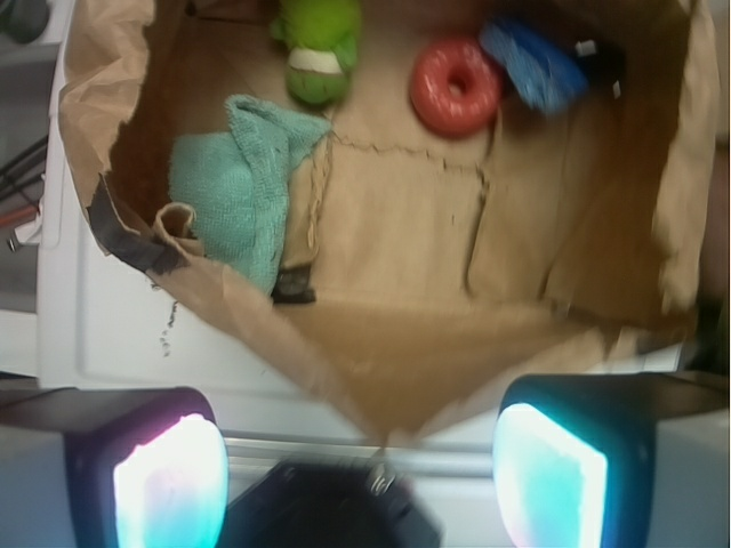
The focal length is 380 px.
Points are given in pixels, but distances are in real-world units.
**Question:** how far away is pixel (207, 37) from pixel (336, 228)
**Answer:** around 14.8 cm

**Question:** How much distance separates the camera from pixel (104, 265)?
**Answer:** around 26.7 cm

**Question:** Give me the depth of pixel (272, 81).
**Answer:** around 23.6 cm

